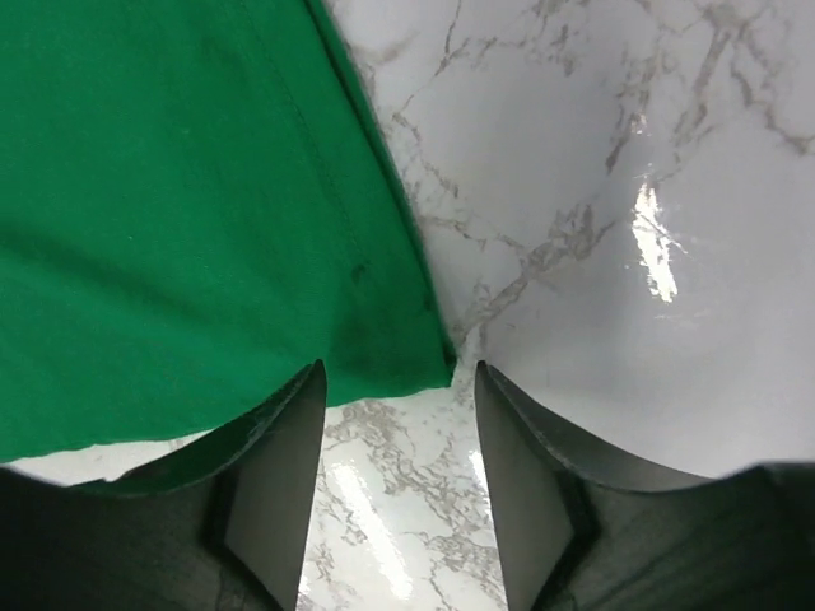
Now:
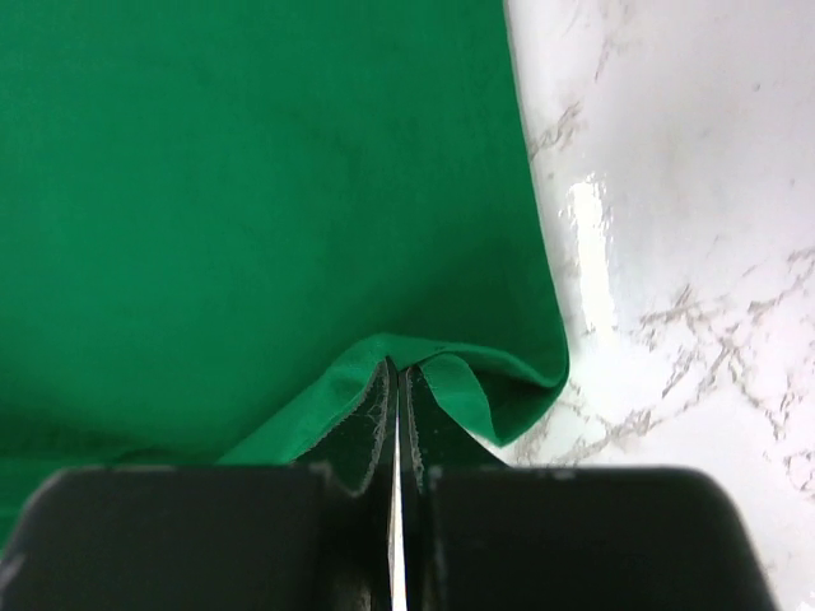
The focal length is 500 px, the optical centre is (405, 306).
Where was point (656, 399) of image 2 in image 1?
[597, 180]
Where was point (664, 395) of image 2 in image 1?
[610, 167]
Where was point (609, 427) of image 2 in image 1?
[523, 252]
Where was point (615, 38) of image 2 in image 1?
out of view
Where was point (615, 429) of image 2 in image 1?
[536, 256]
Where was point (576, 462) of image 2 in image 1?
[483, 328]
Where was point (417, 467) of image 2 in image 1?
on the gripper
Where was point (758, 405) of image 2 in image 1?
[805, 150]
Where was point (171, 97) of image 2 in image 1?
out of view
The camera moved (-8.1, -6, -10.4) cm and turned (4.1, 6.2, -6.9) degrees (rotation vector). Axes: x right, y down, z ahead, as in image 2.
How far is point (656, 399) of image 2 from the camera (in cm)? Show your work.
In image 1: (597, 180)
Lens distortion: small
Corrected for the turn = (597, 180) rotated by (-4.1, -6.2, 6.9) degrees = (546, 241)
Shift in y = 241 - 399 = -158 px
Pixels from centre = 241 - 306 = -65 px
Depth = (focal length × move down - pixels from centre × move ahead) / shift = (500 × (-6) - (-65) × (-10.4)) / (-158) = (-3000 - 676) / (-158) = -3676 / (-158) = 23.3 cm
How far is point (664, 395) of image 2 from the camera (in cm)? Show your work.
In image 1: (610, 167)
Lens distortion: small
Corrected for the turn = (610, 167) rotated by (-4.1, -6.2, 6.9) degrees = (559, 230)
Shift in y = 230 - 395 = -165 px
Pixels from centre = 230 - 306 = -76 px
Depth = (focal length × move down - pixels from centre × move ahead) / shift = (500 × (-6) - (-76) × (-10.4)) / (-165) = (-3000 - 790.4) / (-165) = -3790.4 / (-165) = 23.0 cm
